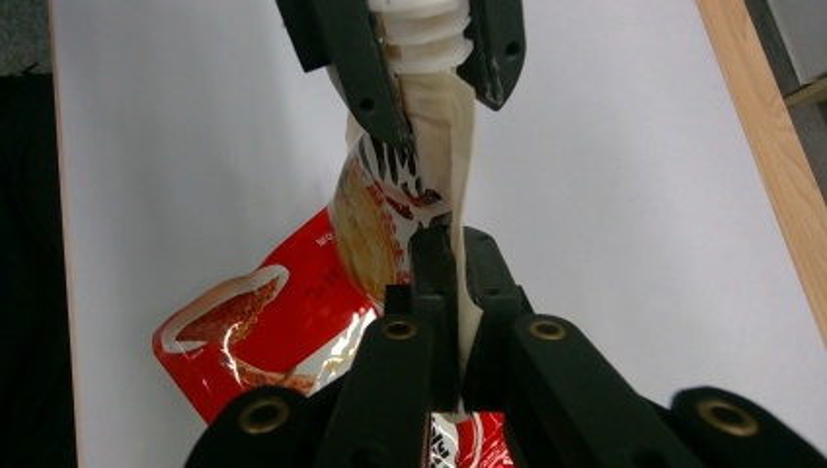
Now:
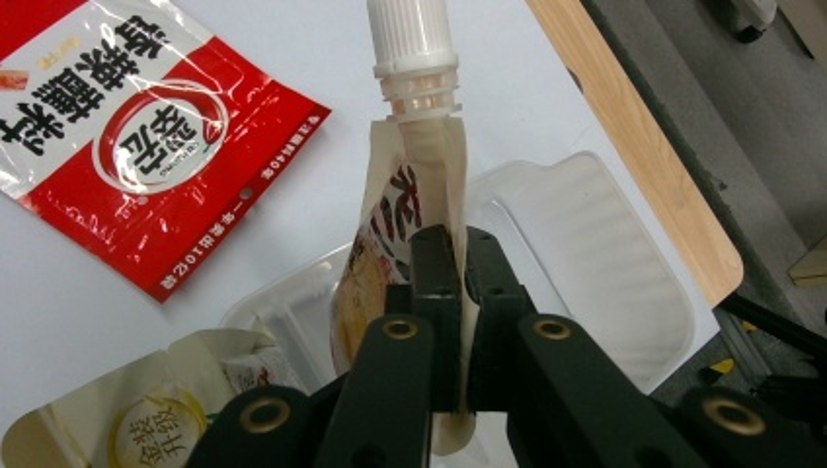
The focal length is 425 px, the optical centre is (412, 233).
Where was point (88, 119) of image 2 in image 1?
hidden
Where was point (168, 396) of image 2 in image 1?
out of view
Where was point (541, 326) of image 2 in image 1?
on the gripper
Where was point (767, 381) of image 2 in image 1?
out of view
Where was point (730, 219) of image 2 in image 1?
out of view
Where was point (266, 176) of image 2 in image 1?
out of view
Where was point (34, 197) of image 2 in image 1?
out of view
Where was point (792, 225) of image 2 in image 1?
out of view
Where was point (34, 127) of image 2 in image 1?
hidden
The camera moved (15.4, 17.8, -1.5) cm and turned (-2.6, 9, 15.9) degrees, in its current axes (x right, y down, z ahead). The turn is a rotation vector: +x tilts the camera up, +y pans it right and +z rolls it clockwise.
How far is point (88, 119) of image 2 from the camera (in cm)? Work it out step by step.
Same point in image 1: hidden, so can't triangulate
Depth by eye ≈ 25.4 cm
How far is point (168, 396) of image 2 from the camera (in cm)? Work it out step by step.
Same point in image 1: out of view, so can't triangulate
Depth by eye ≈ 11.8 cm
